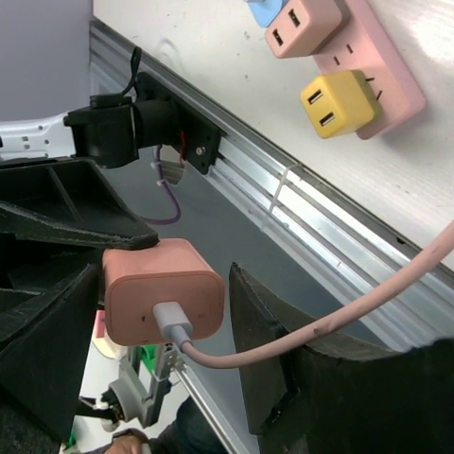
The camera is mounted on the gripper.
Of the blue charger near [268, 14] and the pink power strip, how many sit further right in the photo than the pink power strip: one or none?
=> None
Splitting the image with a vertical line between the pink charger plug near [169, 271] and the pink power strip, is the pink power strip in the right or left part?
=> Right
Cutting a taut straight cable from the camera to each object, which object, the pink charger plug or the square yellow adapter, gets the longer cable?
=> The square yellow adapter
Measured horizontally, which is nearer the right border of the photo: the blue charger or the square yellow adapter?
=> The square yellow adapter
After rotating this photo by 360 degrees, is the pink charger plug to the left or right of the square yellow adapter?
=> Left
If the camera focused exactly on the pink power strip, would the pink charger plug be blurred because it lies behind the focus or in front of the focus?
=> In front of the focus
